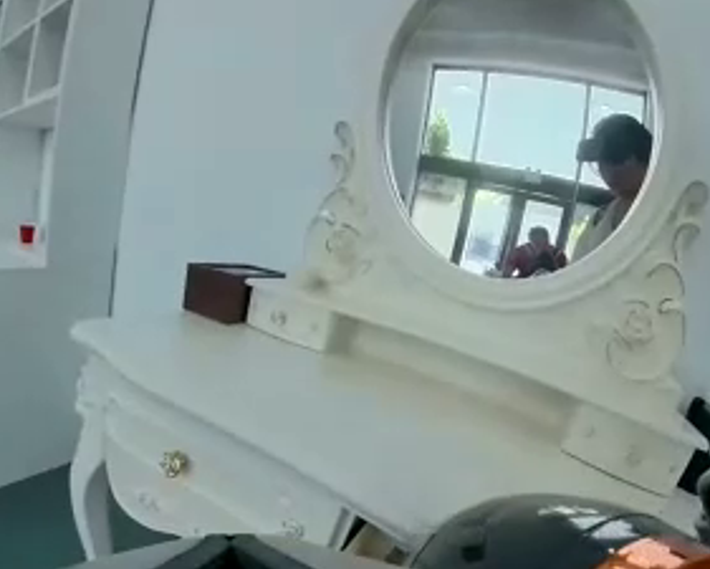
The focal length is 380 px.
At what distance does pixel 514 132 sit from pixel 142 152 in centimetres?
96.5

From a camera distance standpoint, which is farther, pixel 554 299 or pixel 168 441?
pixel 554 299

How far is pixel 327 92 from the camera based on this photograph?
2.565ft

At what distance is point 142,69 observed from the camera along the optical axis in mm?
1017

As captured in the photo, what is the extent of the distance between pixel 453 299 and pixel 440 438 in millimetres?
274

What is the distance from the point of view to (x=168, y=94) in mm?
973

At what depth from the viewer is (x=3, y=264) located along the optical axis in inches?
30.70

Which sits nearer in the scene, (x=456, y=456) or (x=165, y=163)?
(x=456, y=456)

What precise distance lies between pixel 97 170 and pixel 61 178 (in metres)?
0.119

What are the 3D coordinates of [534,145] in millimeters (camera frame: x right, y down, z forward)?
(302, -230, 648)

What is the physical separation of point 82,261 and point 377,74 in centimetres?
94.7

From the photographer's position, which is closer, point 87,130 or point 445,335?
point 445,335

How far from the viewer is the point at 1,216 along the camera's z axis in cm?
114.1

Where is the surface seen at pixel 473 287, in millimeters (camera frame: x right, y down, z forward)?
(192, 2, 648)

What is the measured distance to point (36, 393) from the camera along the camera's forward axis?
0.864 metres

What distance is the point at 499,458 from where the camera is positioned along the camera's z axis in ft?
1.402

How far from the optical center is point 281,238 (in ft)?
2.719

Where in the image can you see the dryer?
[554, 544]
